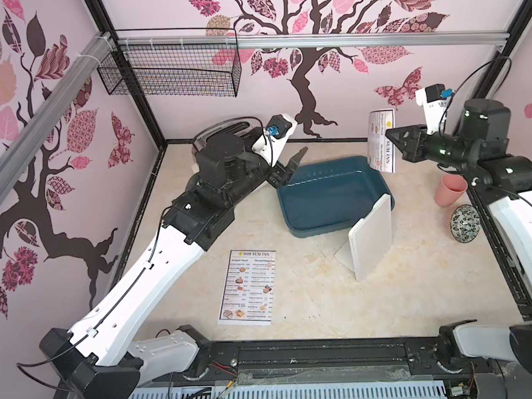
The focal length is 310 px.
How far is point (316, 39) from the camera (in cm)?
95.8
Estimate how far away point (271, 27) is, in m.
0.935
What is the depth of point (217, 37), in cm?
94.2
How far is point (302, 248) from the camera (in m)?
0.948
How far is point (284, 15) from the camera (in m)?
0.908
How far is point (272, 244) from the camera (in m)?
0.945
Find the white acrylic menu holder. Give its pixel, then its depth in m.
(373, 232), 0.891 m
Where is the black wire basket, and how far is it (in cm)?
(208, 69), 81.7 cm
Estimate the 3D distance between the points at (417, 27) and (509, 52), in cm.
29.8
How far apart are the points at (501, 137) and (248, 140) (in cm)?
42.3
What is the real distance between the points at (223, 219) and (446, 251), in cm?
74.7
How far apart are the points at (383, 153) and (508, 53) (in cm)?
62.8
